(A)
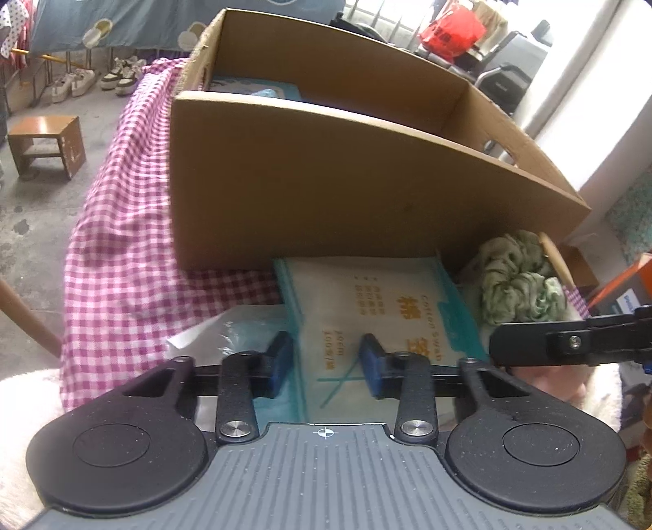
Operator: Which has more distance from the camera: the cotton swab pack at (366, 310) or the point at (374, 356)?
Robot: The cotton swab pack at (366, 310).
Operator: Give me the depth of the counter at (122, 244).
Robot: Around 16.7 centimeters.
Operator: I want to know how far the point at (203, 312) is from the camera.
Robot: Around 16.6 centimeters.
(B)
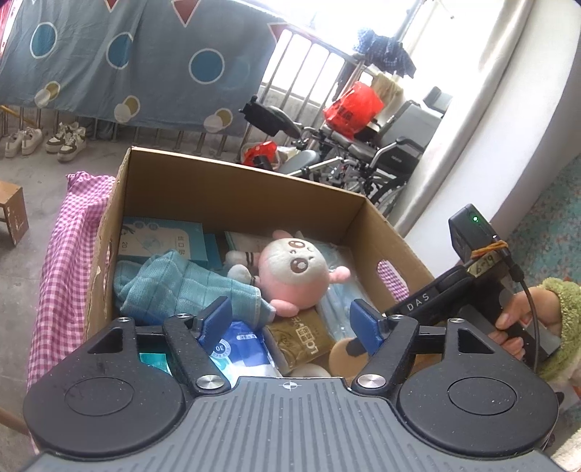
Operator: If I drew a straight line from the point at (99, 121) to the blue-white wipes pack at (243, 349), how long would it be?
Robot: Around 164.5 centimeters.
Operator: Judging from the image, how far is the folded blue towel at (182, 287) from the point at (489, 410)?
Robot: Around 25.8 centimeters.
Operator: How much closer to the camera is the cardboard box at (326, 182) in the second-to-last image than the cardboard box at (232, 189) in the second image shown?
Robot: 19.1 centimeters.
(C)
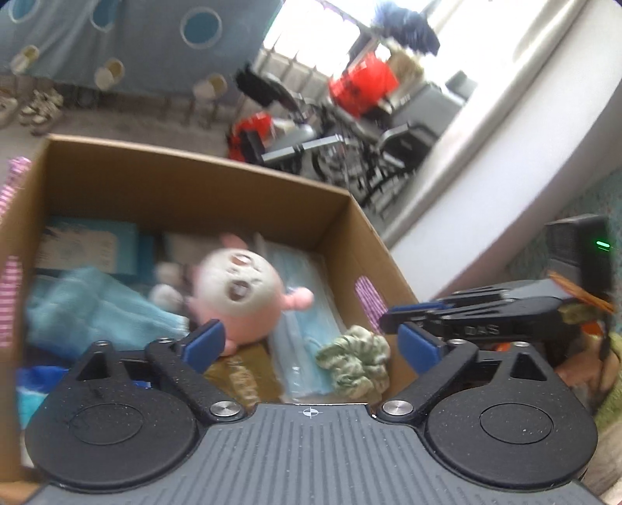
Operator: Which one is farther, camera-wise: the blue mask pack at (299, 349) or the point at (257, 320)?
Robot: The blue mask pack at (299, 349).
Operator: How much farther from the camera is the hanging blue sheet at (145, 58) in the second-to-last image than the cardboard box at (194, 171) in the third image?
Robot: 78.6 centimeters.
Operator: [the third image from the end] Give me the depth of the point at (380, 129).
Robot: Around 12.1 centimeters.
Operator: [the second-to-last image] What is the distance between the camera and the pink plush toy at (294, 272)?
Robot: Around 28.6 centimeters.
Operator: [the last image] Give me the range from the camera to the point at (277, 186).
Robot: Around 32.1 centimeters.
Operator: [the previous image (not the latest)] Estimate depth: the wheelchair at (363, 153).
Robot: Around 116.6 centimeters.
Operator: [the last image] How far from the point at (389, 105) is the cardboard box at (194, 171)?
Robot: Around 153.2 centimeters.
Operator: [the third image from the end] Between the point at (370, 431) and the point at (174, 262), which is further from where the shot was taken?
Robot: The point at (174, 262).
